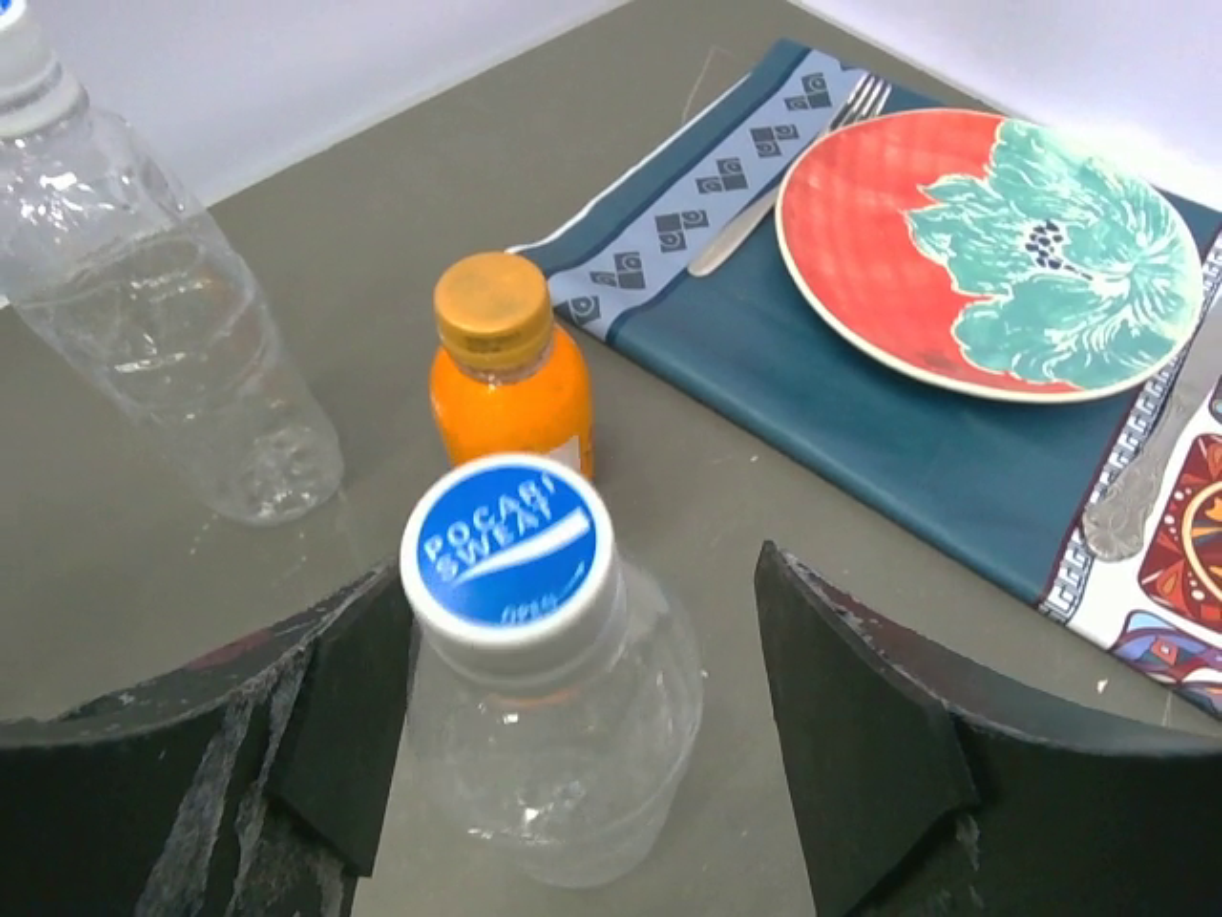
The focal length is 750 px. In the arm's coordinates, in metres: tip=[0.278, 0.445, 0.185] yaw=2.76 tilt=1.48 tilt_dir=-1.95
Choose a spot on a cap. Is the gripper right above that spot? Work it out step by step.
Cap: at (506, 554)
Where the gripper would land: (601, 765)
Error right in the picture: about -0.010 m
Error up in the picture: about -0.020 m (measured parallel to the ground, though from here the point appears above the landing spot)
Picture right, in the arm's axes = (cos(yaw), sin(yaw)) = (cos(2.76), sin(2.76)) = (-0.928, 0.372)
Picture up, in the arm's axes = (-sin(yaw), cos(yaw)) = (-0.372, -0.928)
Move = error right * picture right + error up * picture up = -0.010 * (-0.928, 0.372) + (-0.020) * (-0.372, -0.928) = (0.017, 0.015) m
Goal = tip + move = (0.278, 0.445) + (0.017, 0.015) = (0.295, 0.460) m
Length of the move = sqrt(0.017^2 + 0.015^2) = 0.023 m
Lined up (within 0.02 m)? 0.023 >= 0.02, so no
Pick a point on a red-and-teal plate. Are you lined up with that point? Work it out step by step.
Red-and-teal plate: at (990, 258)
Where the gripper would land: (601, 765)
Error right in the picture: about 0.211 m
Error up in the picture: about 0.257 m
Picture right, in the arm's axes = (cos(yaw), sin(yaw)) = (cos(2.76), sin(2.76)) = (-0.928, 0.372)
Picture up, in the arm's axes = (-sin(yaw), cos(yaw)) = (-0.372, -0.928)
Move = error right * picture right + error up * picture up = 0.211 * (-0.928, 0.372) + 0.257 * (-0.372, -0.928) = (-0.291, -0.160) m
Goal = tip + move = (0.278, 0.445) + (-0.291, -0.160) = (-0.013, 0.285) m
Length of the move = sqrt((-0.291)^2 + (-0.160)^2) = 0.332 m
Lined up (within 0.02 m)? 0.332 >= 0.02, so no
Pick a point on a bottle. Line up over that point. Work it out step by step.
Bottle: at (121, 268)
Where the gripper would land: (601, 765)
Error right in the picture: about -0.139 m
Error up in the picture: about 0.102 m
Picture right, in the arm's axes = (cos(yaw), sin(yaw)) = (cos(2.76), sin(2.76)) = (-0.928, 0.372)
Picture up, in the arm's axes = (-sin(yaw), cos(yaw)) = (-0.372, -0.928)
Move = error right * picture right + error up * picture up = -0.139 * (-0.928, 0.372) + 0.102 * (-0.372, -0.928) = (0.091, -0.146) m
Goal = tip + move = (0.278, 0.445) + (0.091, -0.146) = (0.369, 0.299) m
Length of the move = sqrt(0.091^2 + (-0.146)^2) = 0.172 m
Already lined up (within 0.02 m)? 0.172 >= 0.02, so no
